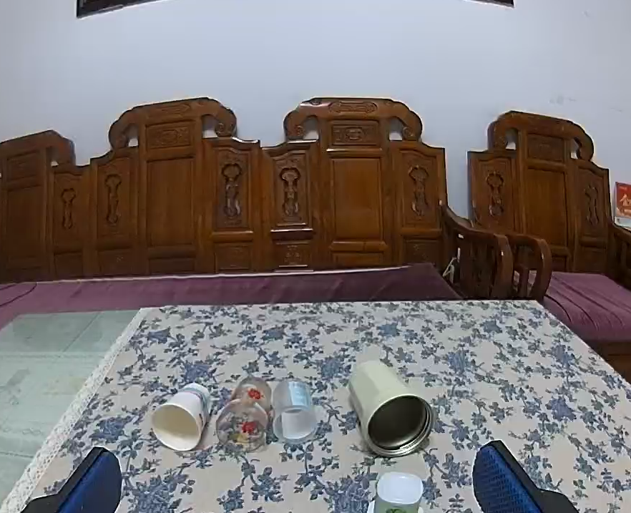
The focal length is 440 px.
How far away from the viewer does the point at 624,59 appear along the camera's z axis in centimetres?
156.3

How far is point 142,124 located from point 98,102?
9.88 inches

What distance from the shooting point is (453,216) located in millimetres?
1537

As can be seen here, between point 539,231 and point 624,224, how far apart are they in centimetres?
46.9

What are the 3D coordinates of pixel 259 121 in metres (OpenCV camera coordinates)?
(-0.213, -0.534, 1.660)

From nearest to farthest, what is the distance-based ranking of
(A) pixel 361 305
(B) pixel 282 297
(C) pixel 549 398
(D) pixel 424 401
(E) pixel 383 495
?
(E) pixel 383 495 → (D) pixel 424 401 → (C) pixel 549 398 → (A) pixel 361 305 → (B) pixel 282 297

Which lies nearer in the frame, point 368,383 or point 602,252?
point 368,383

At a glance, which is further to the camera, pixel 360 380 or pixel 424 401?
pixel 360 380

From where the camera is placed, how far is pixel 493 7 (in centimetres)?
154.6

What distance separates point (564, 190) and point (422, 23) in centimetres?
90.1

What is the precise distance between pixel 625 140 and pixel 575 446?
1.766 m

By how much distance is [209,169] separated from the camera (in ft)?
5.399

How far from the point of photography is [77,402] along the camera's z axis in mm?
615

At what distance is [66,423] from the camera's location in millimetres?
561

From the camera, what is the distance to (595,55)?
1.571 meters

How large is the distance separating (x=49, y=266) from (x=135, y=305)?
65.4cm

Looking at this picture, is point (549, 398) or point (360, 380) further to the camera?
point (549, 398)

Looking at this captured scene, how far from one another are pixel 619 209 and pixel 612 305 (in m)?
0.683

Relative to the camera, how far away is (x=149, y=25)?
1551 millimetres

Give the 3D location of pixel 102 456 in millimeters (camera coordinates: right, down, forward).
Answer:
(-56, 50, 96)

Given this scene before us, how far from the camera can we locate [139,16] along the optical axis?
1539mm

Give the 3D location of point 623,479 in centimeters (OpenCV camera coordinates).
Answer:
(42.1, 27.6, 42.5)

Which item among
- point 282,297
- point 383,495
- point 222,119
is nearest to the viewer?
point 383,495
